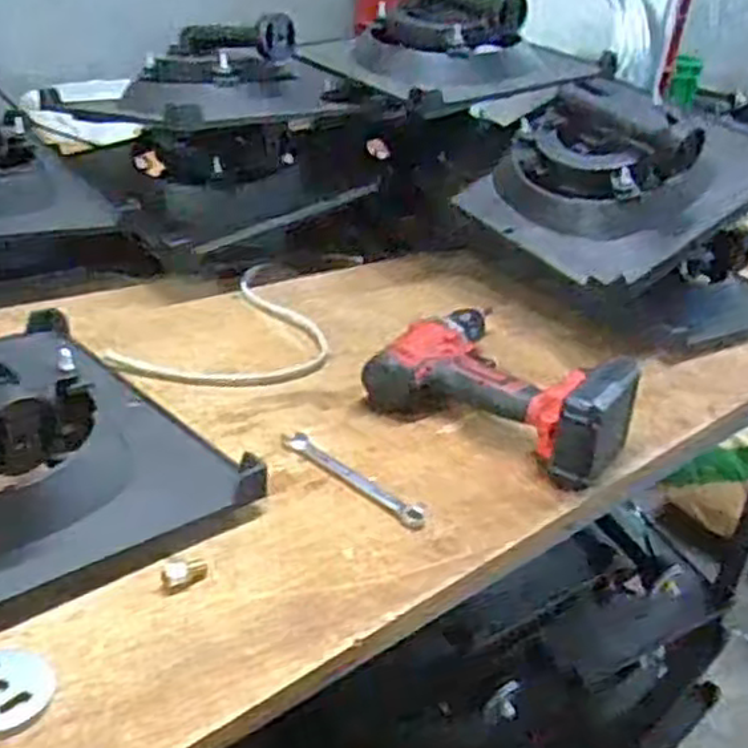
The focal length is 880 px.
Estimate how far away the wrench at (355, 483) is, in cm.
63.0
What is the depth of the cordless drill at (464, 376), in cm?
73.5
